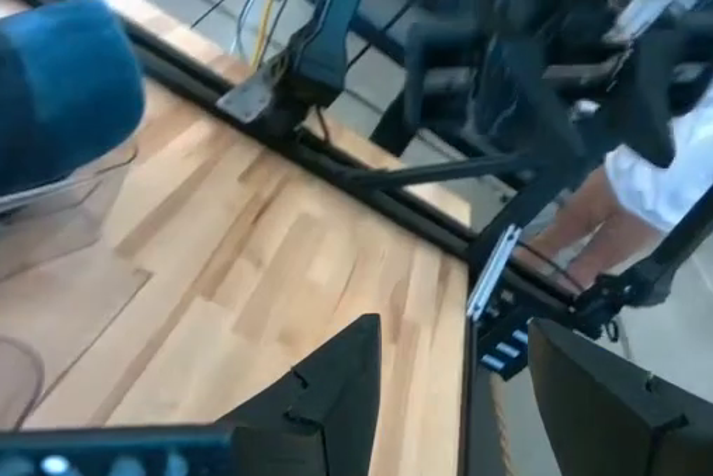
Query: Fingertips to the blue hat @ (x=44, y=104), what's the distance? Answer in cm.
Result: 41.3
